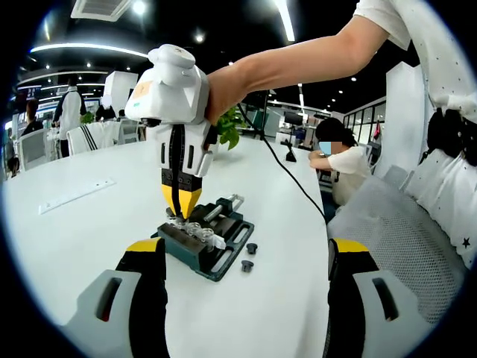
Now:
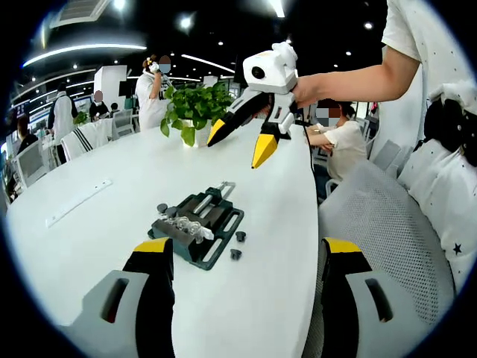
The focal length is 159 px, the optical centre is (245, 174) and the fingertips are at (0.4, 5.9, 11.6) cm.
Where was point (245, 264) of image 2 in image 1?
[255, 276]
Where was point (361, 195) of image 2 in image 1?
[369, 209]
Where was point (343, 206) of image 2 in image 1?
[352, 222]
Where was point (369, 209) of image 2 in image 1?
[377, 221]
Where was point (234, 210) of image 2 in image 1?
[244, 223]
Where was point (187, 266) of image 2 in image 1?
[195, 275]
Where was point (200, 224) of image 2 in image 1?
[213, 231]
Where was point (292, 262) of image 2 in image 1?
[303, 276]
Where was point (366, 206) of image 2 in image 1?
[374, 220]
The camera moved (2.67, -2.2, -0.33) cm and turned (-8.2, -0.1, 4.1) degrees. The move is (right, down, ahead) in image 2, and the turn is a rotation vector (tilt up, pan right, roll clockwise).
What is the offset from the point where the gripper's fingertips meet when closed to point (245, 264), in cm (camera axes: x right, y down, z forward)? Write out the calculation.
In image 1: (255, 276)
Lens distortion: too large to triangulate
Estimated depth ≈ 22.3 cm
Right of the camera ≈ 0.0 cm
Down from the camera ≈ 14.1 cm
Offset = (right, down, depth) − fingertips = (0.0, 14.1, 22.3) − (0.4, 5.9, 11.6) = (-0.4, 8.2, 10.7) cm
Between the fingers? no
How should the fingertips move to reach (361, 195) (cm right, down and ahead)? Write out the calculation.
In image 1: (369, 209)
Lens distortion: too large to triangulate
Estimated depth ≈ 24.7 cm
Right of the camera ≈ 22.8 cm
Down from the camera ≈ 4.1 cm
Offset = (right, down, depth) − fingertips = (22.8, 4.1, 24.7) − (0.4, 5.9, 11.6) = (22.4, -1.8, 13.1) cm
Between the fingers? no
